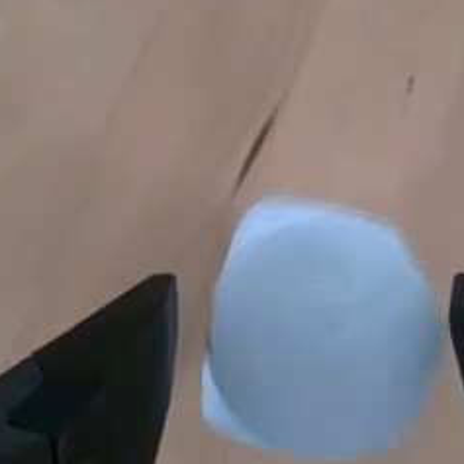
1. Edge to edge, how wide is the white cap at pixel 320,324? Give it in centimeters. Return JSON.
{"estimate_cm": 4.0}
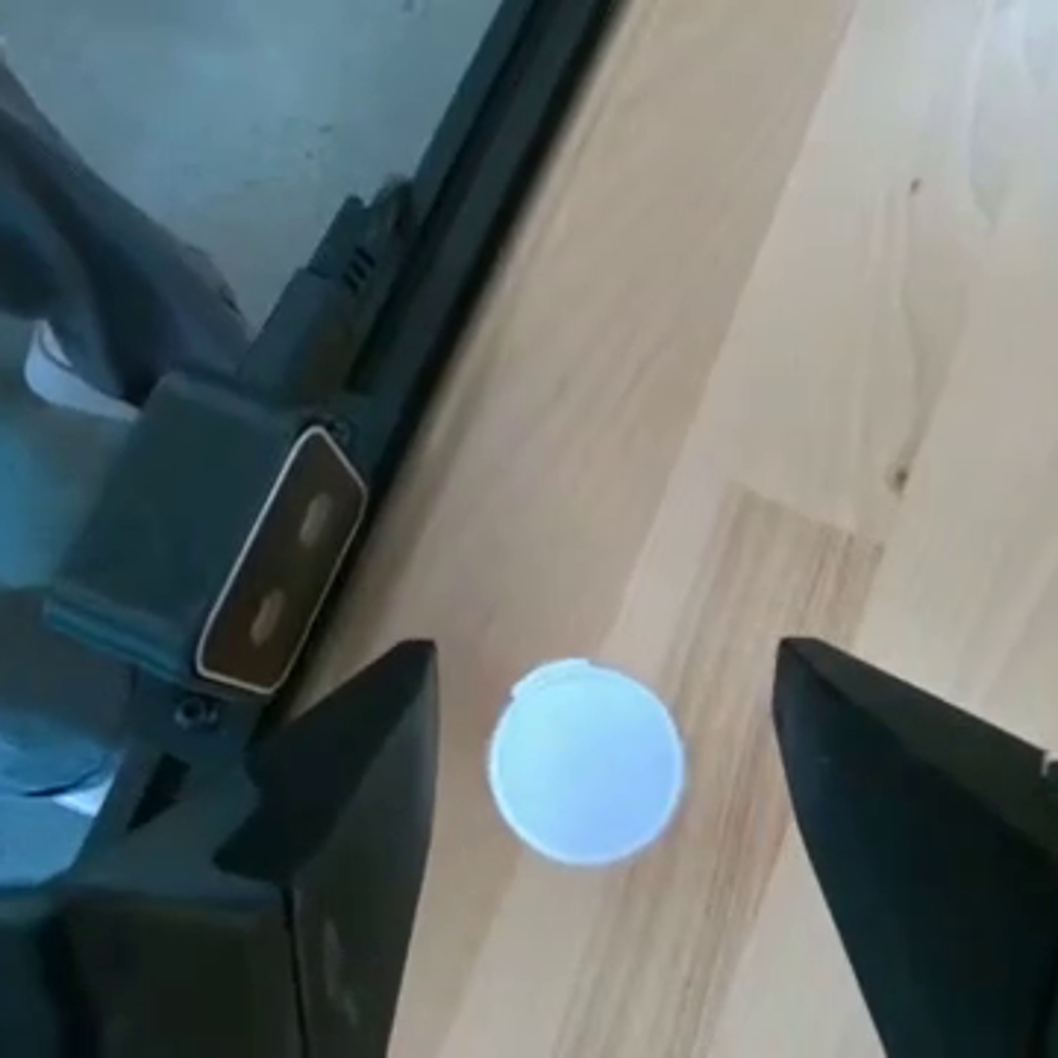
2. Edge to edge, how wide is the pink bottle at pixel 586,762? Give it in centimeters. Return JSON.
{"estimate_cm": 2.7}
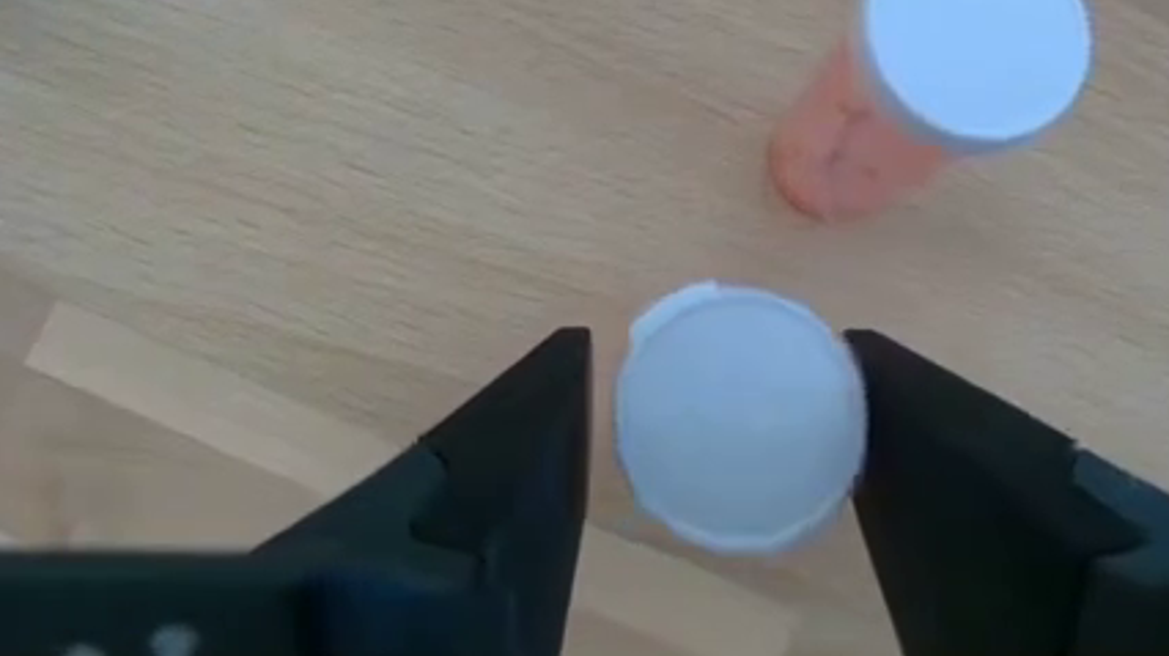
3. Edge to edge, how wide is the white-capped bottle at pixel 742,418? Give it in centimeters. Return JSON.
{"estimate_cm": 2.6}
